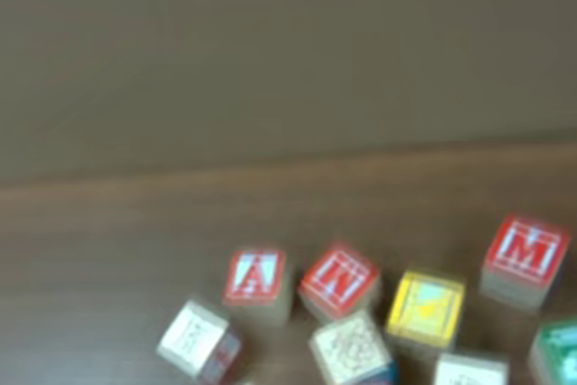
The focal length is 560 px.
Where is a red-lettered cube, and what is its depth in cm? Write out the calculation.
Position in the image: (339, 289)
Endpoints: (315, 312), (367, 260)
Size in pixels = √((367 − 315)² + (312 − 260)²) = 74 px
Real size ≈ 3.9 cm
Depth = focal length × real size / size in pixels = 560 × 3.9 / 74 = 29.5 cm
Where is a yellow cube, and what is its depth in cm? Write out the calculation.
Position in the image: (426, 310)
Endpoints: (418, 342), (434, 277)
Size in pixels = √((434 − 418)² + (342 − 277)²) = 67 px
Real size ≈ 3.4 cm
Depth = focal length × real size / size in pixels = 560 × 3.4 / 67 = 28.4 cm
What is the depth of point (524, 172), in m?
0.331
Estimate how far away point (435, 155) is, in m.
0.356
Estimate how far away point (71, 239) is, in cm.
41.2
